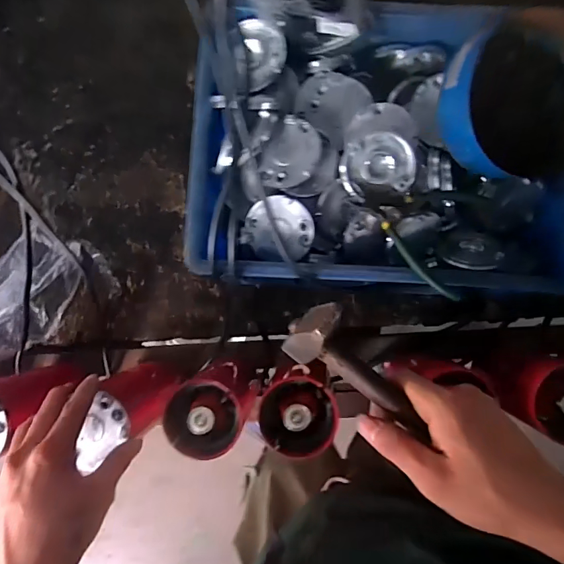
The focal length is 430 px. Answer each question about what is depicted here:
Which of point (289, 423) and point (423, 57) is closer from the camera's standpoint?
point (289, 423)

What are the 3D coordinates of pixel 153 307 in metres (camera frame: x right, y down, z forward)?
(-0.175, 0.035, 0.592)

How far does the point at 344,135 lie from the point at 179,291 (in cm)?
29.8

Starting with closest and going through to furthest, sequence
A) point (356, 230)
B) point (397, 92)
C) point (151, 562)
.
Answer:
point (356, 230) < point (397, 92) < point (151, 562)

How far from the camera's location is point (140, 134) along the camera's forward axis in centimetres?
60.7

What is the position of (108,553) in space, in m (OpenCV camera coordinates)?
(-0.541, 0.852, 1.344)

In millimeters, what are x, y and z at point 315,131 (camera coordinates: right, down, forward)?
(36, -159, 455)

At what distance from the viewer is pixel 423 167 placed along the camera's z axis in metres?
0.46

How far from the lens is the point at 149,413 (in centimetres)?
46.0

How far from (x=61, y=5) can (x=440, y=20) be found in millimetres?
533

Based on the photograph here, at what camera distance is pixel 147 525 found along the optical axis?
1.36 metres

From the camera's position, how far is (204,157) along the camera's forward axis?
449 millimetres

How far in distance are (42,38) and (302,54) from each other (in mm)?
425

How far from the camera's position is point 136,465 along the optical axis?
1353 millimetres

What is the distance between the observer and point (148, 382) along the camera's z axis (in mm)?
535

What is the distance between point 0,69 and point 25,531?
0.63 m

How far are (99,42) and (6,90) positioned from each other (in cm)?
15.6

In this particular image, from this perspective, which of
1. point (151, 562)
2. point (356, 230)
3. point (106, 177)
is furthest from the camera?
point (151, 562)

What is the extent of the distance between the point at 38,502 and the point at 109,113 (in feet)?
1.65

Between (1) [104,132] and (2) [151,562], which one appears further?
(2) [151,562]

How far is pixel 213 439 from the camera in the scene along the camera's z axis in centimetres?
42.2

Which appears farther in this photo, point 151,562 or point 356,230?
point 151,562

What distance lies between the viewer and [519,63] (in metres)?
0.42
